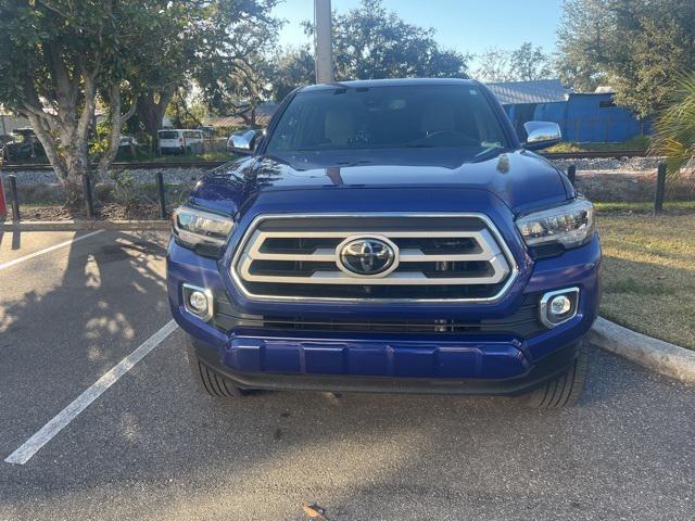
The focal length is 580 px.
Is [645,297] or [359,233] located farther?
[645,297]

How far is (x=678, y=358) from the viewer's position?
3.69 m

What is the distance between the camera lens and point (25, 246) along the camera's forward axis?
8.54 meters

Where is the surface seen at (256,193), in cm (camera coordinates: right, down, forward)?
(-44, -33, 283)

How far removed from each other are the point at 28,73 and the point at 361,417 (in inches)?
358

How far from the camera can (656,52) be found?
80.9 ft

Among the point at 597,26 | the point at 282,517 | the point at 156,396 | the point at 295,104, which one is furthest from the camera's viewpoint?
the point at 597,26

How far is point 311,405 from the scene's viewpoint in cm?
342

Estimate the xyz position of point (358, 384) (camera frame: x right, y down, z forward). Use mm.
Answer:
(54, 584, 2727)

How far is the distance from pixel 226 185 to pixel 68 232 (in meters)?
7.63

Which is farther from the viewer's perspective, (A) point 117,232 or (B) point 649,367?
(A) point 117,232

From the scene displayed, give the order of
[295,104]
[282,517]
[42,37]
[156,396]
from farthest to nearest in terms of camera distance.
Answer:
[42,37] → [295,104] → [156,396] → [282,517]

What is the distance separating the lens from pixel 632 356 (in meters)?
3.95

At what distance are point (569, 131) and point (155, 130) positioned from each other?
78.9ft

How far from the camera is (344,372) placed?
2621mm

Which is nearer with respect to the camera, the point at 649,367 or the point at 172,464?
the point at 172,464

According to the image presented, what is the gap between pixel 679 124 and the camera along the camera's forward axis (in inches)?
273

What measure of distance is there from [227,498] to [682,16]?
89.7ft

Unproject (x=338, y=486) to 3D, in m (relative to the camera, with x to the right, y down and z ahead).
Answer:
(-0.04, 1.05, 2.69)

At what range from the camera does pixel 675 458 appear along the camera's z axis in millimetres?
2828

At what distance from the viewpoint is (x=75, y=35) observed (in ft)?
30.1

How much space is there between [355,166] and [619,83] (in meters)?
28.8

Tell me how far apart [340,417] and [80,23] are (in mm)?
7927
